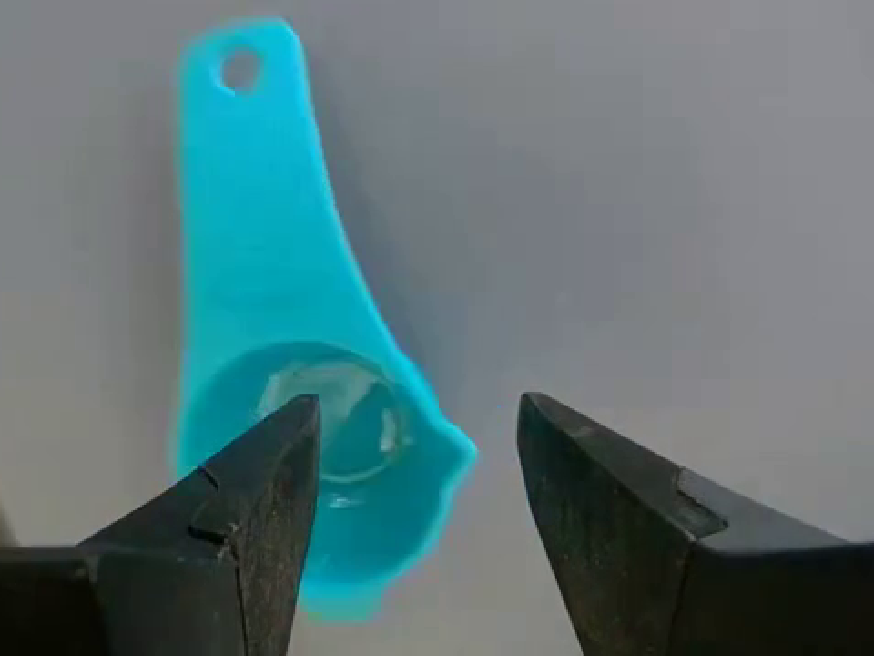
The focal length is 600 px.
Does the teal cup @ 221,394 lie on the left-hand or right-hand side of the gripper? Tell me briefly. From the hand's current position, the teal cup @ 221,394 is to the left.
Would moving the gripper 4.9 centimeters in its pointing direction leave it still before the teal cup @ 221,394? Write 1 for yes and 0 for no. 0
